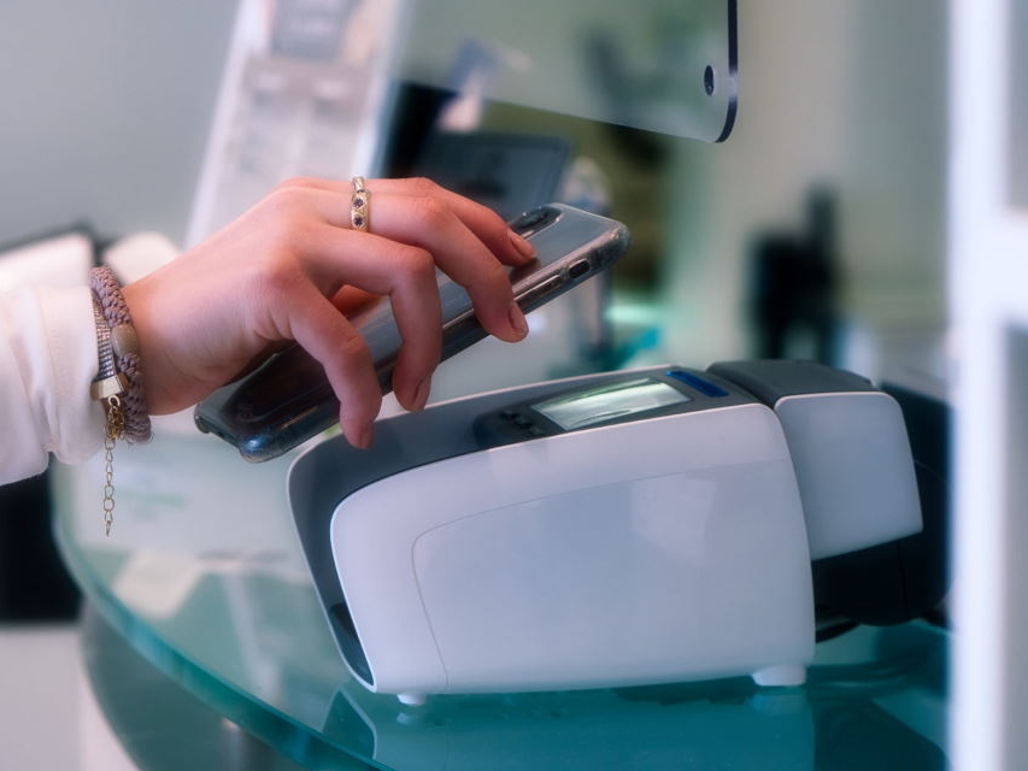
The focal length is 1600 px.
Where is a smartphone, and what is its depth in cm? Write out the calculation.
Position in the image: (306, 386)
Opposite edges: (215, 435), (620, 224)
Size in pixels = √((620 - 215)² + (435 - 224)²) = 457 px
Actual size ≈ 14.3 cm
Distance from the camera = focal length · actual size / size in pixels = 1600 · 14.3 / 457 = 50.1 cm
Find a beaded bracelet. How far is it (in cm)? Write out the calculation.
Position in the image: (115, 378)
Opposite edges: (110, 533), (112, 271)
Size in pixels = √((112 - 110)² + (533 - 271)²) = 262 px
Actual size ≈ 8.3 cm
Distance from the camera = focal length · actual size / size in pixels = 1600 · 8.3 / 262 = 50.7 cm
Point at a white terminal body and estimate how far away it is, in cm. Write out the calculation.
Position in the image: (563, 554)
Opposite edges: (307, 554), (806, 549)
Size in pixels = √((806 - 307)² + (554 - 549)²) = 499 px
Actual size ≈ 15.3 cm
Distance from the camera = focal length · actual size / size in pixels = 1600 · 15.3 / 499 = 49.1 cm
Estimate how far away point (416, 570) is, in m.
0.487
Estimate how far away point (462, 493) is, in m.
0.489
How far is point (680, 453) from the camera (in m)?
0.492
